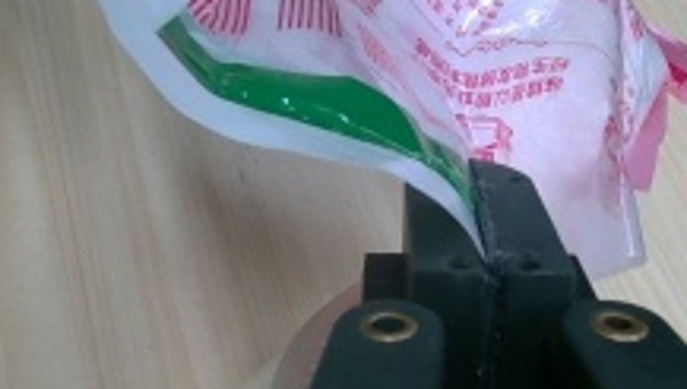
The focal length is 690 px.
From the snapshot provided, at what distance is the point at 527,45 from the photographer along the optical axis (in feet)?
0.48

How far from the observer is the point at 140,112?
0.28m

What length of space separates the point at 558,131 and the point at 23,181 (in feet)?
0.62

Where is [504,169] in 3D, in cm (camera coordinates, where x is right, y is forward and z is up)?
(2.8, 11.7, 0.4)

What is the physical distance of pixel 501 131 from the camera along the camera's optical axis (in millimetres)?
139

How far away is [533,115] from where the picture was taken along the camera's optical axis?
0.14 metres

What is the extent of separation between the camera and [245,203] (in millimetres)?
279

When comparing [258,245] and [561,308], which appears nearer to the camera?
[561,308]

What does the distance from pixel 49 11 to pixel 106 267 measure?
0.371ft

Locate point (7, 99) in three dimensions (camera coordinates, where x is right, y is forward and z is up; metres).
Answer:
(-0.121, 0.260, 0.035)

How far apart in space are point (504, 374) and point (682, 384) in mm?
23

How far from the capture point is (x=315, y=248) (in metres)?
0.28

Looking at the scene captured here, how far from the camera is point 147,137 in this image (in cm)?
27.6

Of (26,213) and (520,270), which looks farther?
(26,213)

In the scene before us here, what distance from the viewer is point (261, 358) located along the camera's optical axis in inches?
9.92

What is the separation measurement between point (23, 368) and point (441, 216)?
176 mm

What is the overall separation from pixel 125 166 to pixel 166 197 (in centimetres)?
1.9

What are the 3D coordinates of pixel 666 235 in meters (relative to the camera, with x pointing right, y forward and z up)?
(0.185, 0.380, -0.024)

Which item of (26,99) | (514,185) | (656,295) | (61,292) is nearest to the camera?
(514,185)

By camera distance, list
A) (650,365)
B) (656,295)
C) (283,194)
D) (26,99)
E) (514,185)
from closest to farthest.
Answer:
(650,365), (514,185), (26,99), (283,194), (656,295)

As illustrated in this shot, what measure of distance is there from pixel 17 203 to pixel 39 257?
21mm

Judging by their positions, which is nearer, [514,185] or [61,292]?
[514,185]

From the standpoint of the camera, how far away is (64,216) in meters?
0.25
